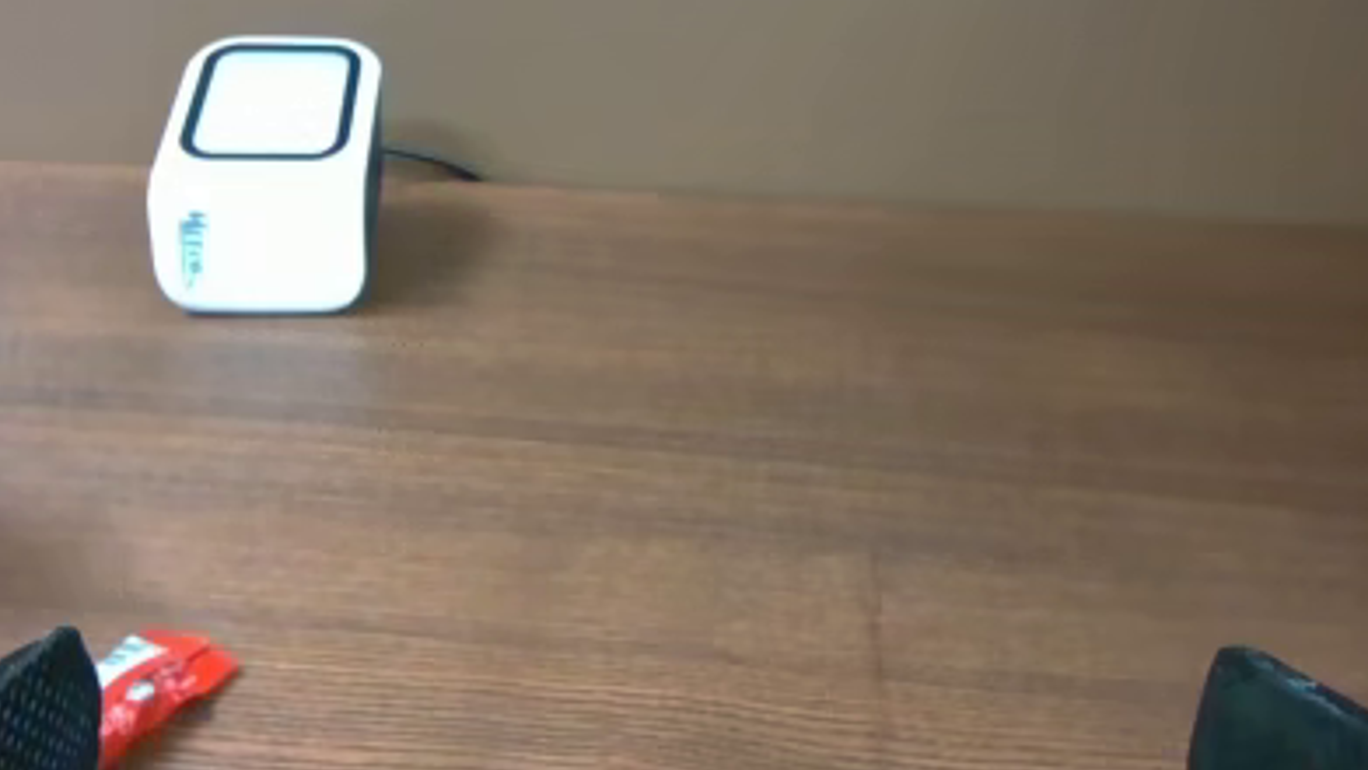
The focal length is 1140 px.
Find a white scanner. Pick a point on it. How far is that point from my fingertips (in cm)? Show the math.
Where the fingertips would meet: at (644, 700), depth ≈ 9.5 cm
White scanner: at (264, 166), depth ≈ 47.6 cm
Forward = object depth - fingertip depth = 47.6 - 9.5 = 38.1 cm
Right of the fingertips ≈ -16.0 cm
Down from the fingertips ≈ -8.4 cm
Distance = sqrt(forward^2 + right^2 + down^2) = sqrt(38.1^2 + (-16.0)^2 + (-8.4)^2) = 42.2 cm
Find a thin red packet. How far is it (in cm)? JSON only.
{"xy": [162, 670], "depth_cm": 30.4}
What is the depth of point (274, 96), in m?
0.510
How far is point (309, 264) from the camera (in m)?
0.483
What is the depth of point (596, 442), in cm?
42.0
